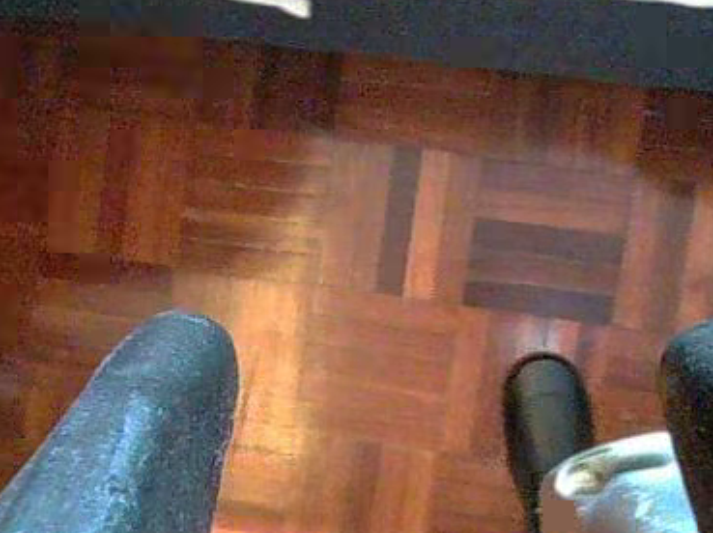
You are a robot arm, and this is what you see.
[request] Quick one: depth of the parquet floor seen at (348, 238)? Report lengths in cm. Tell me briefly.
[reply] Roughly 69.9 centimeters from the viewpoint.
[request] Quick one: depth of the point at (107, 109)? Report lengths in cm. Tell me briefly.
[reply] Roughly 72.9 centimeters from the viewpoint.
[request] Quick one: depth of the point at (87, 111)? Report lengths in cm. Tell me briefly.
[reply] Roughly 73.2 centimeters from the viewpoint.
